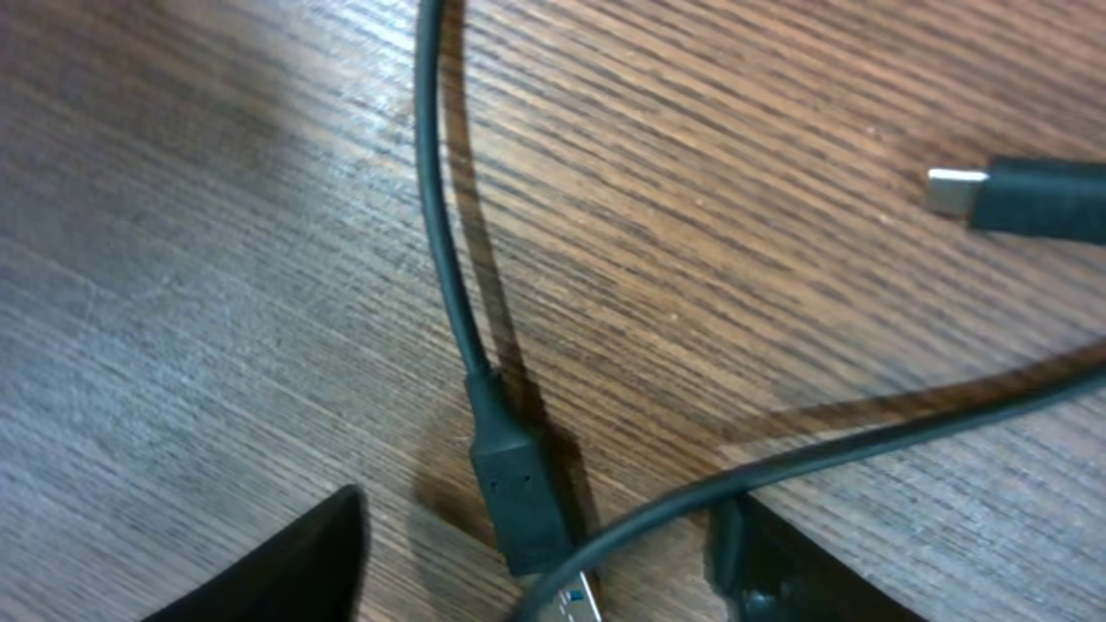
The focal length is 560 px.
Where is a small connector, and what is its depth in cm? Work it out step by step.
Pixel: (1030, 197)
Edges: (1014, 234), (1020, 160)
Apparent size = √((1020 - 1014)² + (234 - 160)²) = 74 px
Actual size ≈ 1.1 cm
Distance from the camera = focal length · actual size / apparent size = 560 · 1.1 / 74 = 8.3 cm
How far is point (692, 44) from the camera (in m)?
0.09
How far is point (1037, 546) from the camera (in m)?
0.09
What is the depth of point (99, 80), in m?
0.11
